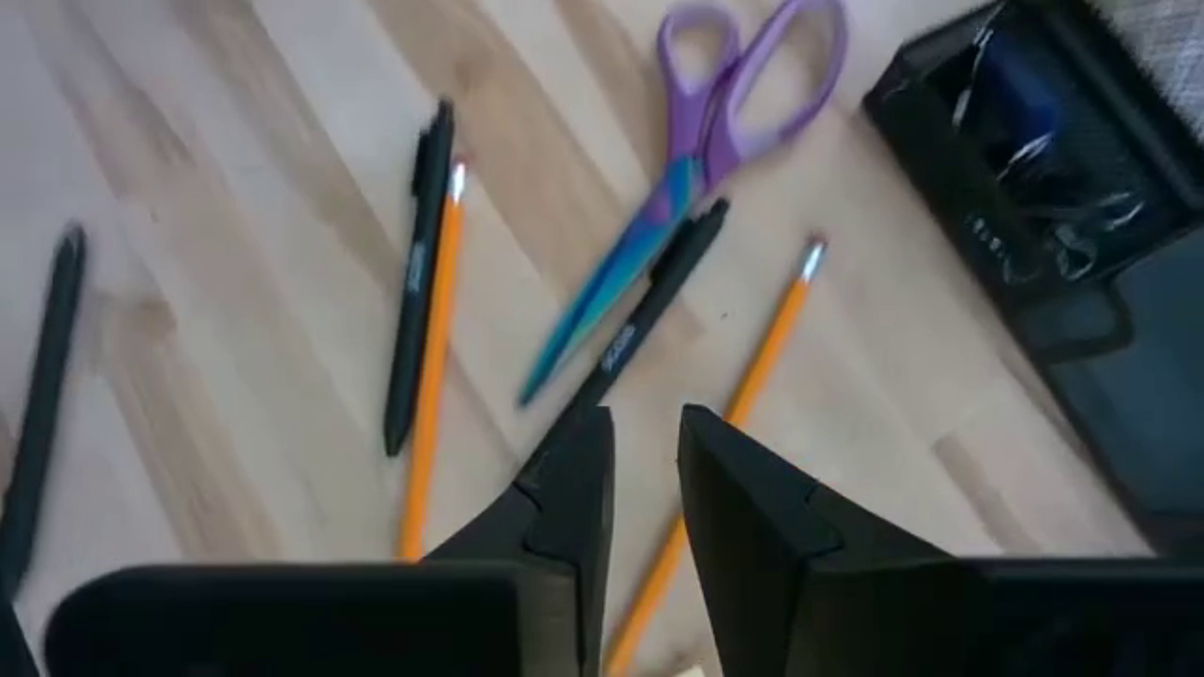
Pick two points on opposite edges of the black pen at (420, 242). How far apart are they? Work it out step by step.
True size ≈ 14.6 cm
Edge pixels: (390, 456), (441, 100)
Apparent size = √((441 - 390)² + (456 - 100)²) = 360 px
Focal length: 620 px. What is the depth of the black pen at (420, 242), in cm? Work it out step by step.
Distance from the camera = focal length × true size / apparent size = 620 × 14.6 / 360 = 25.1 cm
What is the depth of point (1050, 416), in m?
0.225
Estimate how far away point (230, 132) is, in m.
0.260
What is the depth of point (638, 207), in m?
0.246
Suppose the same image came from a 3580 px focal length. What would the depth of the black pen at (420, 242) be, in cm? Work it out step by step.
Distance from the camera = focal length × true size / apparent size = 3580 × 14.6 / 360 = 145.2 cm
